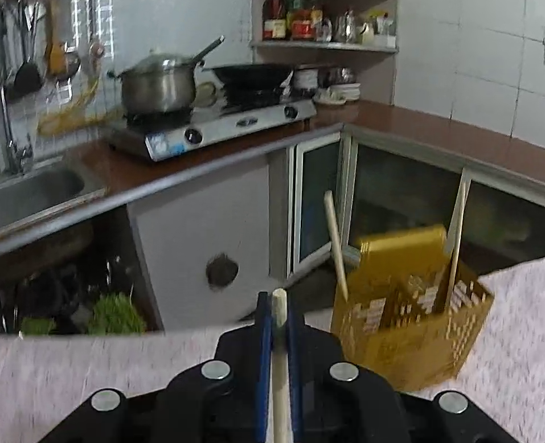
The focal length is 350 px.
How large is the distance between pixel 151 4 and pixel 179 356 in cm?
133.7

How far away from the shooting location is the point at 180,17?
1.276 meters

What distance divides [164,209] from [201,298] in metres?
0.395

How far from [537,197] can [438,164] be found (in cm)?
37.6

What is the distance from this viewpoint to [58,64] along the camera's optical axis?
3.082 feet

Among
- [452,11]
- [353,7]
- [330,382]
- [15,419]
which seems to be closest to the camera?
[330,382]

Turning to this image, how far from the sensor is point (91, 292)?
1201mm

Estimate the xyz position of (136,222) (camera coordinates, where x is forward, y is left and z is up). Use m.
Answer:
(0.864, 0.352, -0.003)

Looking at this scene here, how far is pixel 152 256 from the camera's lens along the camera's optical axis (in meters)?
0.975

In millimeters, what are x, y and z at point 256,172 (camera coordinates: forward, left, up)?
(1211, 55, 171)

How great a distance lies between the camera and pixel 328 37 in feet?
4.969

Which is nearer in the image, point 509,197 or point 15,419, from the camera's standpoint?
point 15,419

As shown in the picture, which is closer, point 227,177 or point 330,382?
point 330,382

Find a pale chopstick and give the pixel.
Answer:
(279,401)

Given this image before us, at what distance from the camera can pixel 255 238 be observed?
4.381 feet

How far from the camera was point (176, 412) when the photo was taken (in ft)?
0.193

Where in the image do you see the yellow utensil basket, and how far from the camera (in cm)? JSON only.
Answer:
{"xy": [416, 338], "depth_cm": 28.6}

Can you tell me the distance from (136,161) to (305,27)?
3.452 feet

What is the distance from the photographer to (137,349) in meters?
0.403
